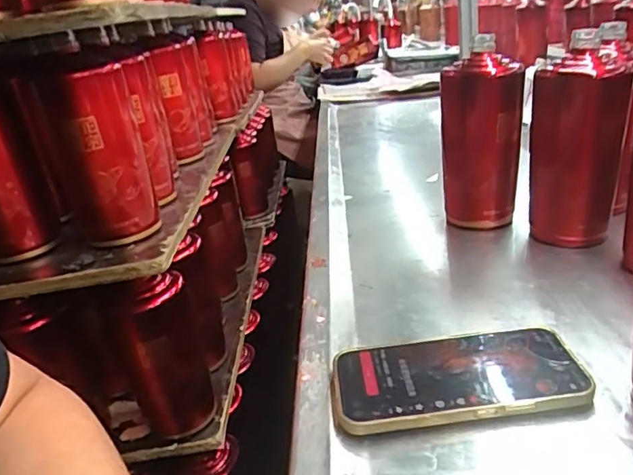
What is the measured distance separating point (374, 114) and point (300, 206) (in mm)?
673

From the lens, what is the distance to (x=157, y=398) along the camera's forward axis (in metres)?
0.549

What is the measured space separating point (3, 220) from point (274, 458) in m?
0.488

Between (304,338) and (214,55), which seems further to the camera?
(214,55)

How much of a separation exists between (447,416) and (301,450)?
0.290 ft

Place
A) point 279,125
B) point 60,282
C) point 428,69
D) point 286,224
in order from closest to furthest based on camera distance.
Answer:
point 60,282
point 286,224
point 428,69
point 279,125

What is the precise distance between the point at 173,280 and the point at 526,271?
0.337m

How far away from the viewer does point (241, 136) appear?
3.344ft

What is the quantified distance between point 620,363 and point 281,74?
1.103m

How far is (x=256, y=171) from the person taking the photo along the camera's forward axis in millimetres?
1070

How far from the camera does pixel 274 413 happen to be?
0.847 m

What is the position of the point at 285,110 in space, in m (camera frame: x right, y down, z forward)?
(-0.085, -0.355, 1.502)

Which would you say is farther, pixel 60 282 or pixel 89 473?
pixel 60 282

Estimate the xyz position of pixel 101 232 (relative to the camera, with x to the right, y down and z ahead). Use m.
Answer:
(-0.203, -0.005, 0.516)

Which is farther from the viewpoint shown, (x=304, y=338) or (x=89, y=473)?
(x=304, y=338)

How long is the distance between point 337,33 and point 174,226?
1475 mm

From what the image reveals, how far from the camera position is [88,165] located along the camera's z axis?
1.575 feet

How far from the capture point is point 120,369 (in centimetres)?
57.2

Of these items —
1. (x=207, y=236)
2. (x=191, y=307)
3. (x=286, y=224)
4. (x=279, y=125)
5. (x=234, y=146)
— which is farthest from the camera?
(x=279, y=125)

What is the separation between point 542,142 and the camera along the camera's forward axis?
58.9cm

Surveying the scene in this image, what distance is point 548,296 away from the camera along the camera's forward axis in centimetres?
43.6

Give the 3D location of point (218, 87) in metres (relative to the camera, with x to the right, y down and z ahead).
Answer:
(-0.170, -0.263, 0.947)

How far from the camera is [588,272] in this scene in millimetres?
461
